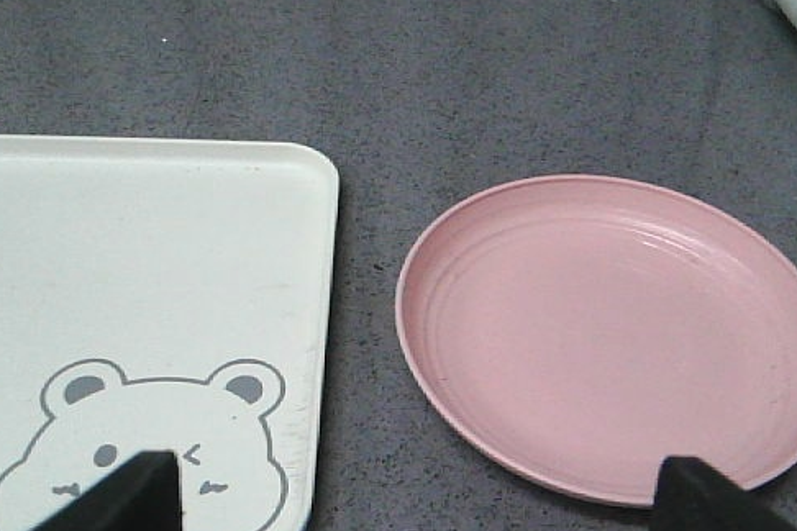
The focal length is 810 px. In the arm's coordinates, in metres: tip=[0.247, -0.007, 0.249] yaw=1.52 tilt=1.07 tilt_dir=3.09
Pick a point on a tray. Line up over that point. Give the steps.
Tray: at (95, 254)
Spot straight below the gripper: below the picture
Offset right in the picture ≈ -0.163 m
Offset up in the picture ≈ 0.235 m
Picture right, in the arm's axes = (cos(yaw), sin(yaw)) = (cos(1.52), sin(1.52)) = (0.051, 0.999)
Picture up, in the arm's axes = (-sin(yaw), cos(yaw)) = (-0.999, 0.051)
Move = offset right × picture right + offset up × picture up = -0.163 × (0.051, 0.999) + 0.235 × (-0.999, 0.051) = (-0.243, -0.151) m
Target = tip + move = (0.247, -0.007) + (-0.243, -0.151) = (0.004, -0.158) m
Length of the move = √((-0.243)² + (-0.151)²) = 0.286 m
Lined up before the move (within 0.02 m)? 0.286 ≥ 0.02, so no
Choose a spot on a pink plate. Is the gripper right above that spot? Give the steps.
Pink plate: at (622, 336)
Spot straight below the gripper: below the picture
Offset right in the picture ≈ 0.101 m
Offset up in the picture ≈ 0.188 m
Picture right, in the arm's axes = (cos(yaw), sin(yaw)) = (cos(1.52), sin(1.52)) = (0.051, 0.999)
Picture up, in the arm's axes = (-sin(yaw), cos(yaw)) = (-0.999, 0.051)
Move = offset right × picture right + offset up × picture up = 0.101 × (0.051, 0.999) + 0.188 × (-0.999, 0.051) = (-0.183, 0.110) m
Target = tip + move = (0.247, -0.007) + (-0.183, 0.110) = (0.064, 0.103) m
Length of the move = √((-0.183)² + 0.110²) = 0.214 m
Lined up (within 0.02 m)? 0.214 ≥ 0.02, so no
